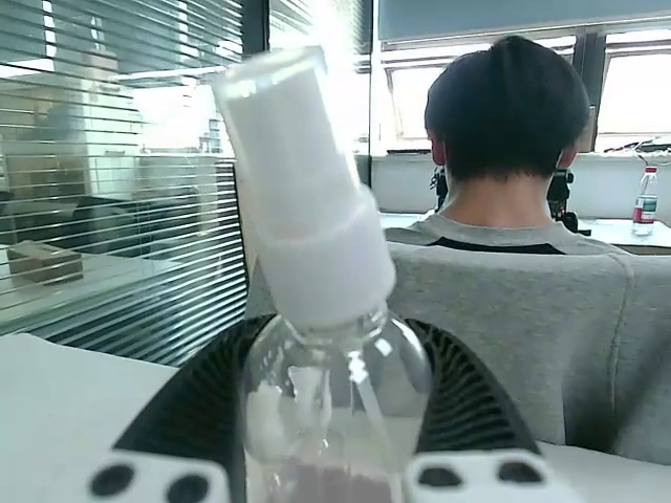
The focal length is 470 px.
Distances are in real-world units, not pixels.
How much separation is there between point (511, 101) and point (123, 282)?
89.3 cm

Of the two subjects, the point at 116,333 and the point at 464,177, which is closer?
the point at 464,177

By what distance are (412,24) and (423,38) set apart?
0.257 ft

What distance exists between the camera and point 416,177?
212.9 cm

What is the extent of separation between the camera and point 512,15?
6.517 ft

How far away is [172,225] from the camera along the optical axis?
117.3cm

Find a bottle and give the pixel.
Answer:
(337, 409)

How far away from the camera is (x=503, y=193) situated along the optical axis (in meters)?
0.528

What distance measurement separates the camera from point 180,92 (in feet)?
3.869

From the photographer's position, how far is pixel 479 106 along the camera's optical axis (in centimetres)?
52.3

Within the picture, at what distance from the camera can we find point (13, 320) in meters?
0.814

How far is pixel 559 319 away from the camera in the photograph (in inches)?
15.71

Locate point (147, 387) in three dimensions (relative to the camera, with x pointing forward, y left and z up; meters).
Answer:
(0.566, 0.238, -0.161)

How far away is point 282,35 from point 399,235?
3.935 feet

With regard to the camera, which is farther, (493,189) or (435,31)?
(435,31)

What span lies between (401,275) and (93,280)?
79.9 cm

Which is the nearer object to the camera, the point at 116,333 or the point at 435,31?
the point at 116,333

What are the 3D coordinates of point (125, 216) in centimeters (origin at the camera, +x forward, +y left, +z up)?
(105.8, 49.4, 8.0)
